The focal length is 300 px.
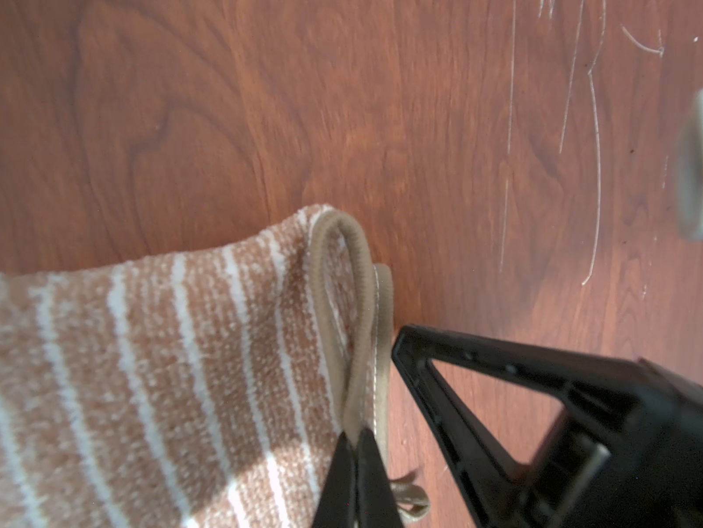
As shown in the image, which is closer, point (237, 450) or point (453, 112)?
point (237, 450)

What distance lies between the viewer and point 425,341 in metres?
0.106

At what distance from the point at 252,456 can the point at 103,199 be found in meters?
0.112

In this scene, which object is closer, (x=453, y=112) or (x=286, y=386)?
(x=286, y=386)

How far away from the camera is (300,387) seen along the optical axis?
0.346 feet

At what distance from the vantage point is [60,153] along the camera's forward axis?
120 millimetres

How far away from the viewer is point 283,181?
132mm

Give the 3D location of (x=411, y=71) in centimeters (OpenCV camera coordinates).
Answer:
(2.7, -8.1, 13.5)

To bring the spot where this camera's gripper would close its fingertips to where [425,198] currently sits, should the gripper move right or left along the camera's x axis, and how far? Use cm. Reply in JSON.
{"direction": "right", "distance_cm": 3.3}

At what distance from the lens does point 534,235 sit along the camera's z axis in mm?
152

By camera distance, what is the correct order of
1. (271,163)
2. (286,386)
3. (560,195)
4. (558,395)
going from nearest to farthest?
(558,395), (286,386), (271,163), (560,195)

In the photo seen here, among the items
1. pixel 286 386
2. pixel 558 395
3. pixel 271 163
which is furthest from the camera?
pixel 271 163

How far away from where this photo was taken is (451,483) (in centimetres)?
15.8

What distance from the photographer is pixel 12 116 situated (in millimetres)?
117

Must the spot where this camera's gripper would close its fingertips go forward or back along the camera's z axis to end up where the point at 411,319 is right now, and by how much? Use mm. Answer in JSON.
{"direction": "forward", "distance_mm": 51}

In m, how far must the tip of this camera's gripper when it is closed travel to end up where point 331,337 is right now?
0.031

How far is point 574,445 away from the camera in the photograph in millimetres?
77

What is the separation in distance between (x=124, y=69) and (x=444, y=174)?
13.9 cm

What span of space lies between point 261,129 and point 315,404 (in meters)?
0.107

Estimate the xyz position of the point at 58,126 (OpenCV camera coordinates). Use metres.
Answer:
(-0.114, -0.050, 0.119)

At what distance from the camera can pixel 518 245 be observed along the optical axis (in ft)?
0.494

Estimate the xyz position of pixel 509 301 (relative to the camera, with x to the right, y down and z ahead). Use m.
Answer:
(0.083, 0.019, 0.153)

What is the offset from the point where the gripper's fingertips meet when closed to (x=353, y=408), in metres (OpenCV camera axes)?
(-0.002, -0.008, 0.002)

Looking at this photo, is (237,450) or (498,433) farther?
(498,433)

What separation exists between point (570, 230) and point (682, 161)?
76 mm

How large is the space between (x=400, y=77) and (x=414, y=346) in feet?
0.362

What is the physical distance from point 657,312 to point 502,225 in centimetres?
11.5
